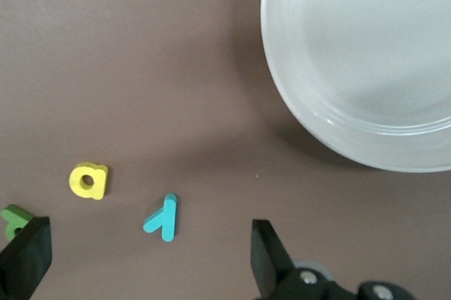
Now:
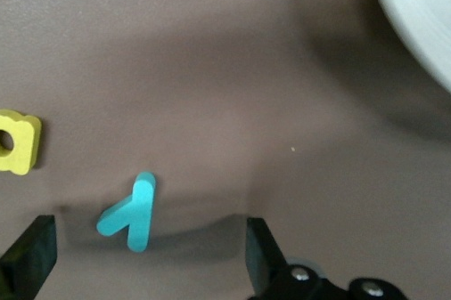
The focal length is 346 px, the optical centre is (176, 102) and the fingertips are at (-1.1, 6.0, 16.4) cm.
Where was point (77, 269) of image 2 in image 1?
[130, 254]
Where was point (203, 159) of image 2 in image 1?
[204, 184]
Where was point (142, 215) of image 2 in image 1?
[170, 219]
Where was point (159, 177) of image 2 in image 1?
[178, 196]
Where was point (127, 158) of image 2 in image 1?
[159, 186]
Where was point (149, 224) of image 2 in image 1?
[174, 224]
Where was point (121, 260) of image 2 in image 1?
[158, 247]
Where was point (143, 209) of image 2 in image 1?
[170, 215]
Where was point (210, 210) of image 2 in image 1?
[211, 213]
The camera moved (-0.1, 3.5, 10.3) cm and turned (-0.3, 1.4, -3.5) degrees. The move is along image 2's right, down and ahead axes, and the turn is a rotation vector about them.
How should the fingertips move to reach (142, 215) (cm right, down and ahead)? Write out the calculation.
Match in image 1: (170, 219)
Lens distortion: small, but the point shifts too little to triangulate reliably
Depth ≈ 14.5 cm
Right of the camera = (x - centre x) * depth / focal length = (142 - 176) * 14.5 / 346 = -1.4 cm
Down from the camera = (y - centre y) * depth / focal length = (215 - 102) * 14.5 / 346 = 4.7 cm
Offset = (right, down, depth) - fingertips = (-1.4, 4.7, 14.5) - (-1.1, 6.0, 16.4) = (-0.3, -1.3, -1.9) cm
If I closed now, would that point be between the fingertips? maybe
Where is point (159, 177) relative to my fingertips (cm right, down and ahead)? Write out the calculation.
Match in image 1: (178, 196)
Lens distortion: small
Corrected for the turn = (178, 196) rotated by (0.3, -1.4, 3.5) degrees = (164, 194)
Shift in y = 194 - 177 = 17 px
Pixels from centre = 194 - 102 = 92 px
Depth = (focal length * move down - pixels from centre * move ahead) / shift = (346 * 3.5 - 92 * 10.3) / 17 = (1211 - 947.6) / 17 = 263.4 / 17 = 15.5 cm
Right of the camera = (x - centre x) * depth / focal length = (159 - 176) * 15.5 / 346 = -0.8 cm
Down from the camera = (y - centre y) * depth / focal length = (177 - 102) * 15.5 / 346 = 3.4 cm
Offset = (right, down, depth) - fingertips = (-0.8, 3.4, 15.5) - (-1.1, 6.0, 16.4) = (0.3, -2.6, -0.9) cm
If I closed now, would that point be between the fingertips? no
